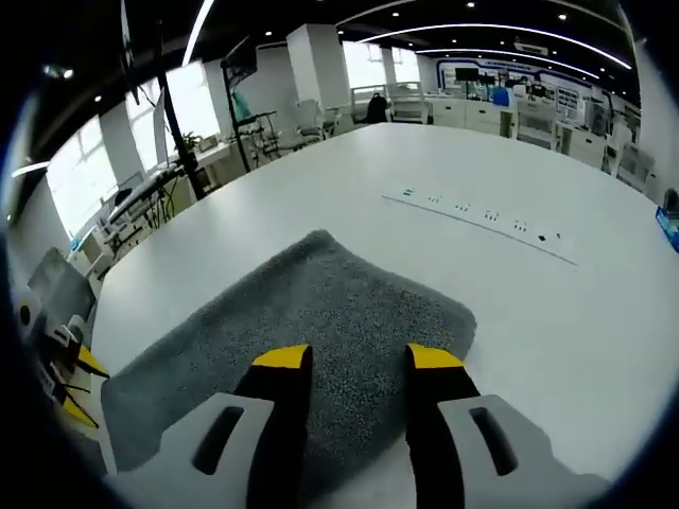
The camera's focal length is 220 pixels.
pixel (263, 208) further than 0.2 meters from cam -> Yep
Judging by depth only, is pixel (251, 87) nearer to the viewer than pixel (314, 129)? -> Nope
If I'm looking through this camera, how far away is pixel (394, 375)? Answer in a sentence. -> The camera is separated from pixel (394, 375) by 0.104 meters.
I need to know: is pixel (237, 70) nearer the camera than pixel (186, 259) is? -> Nope
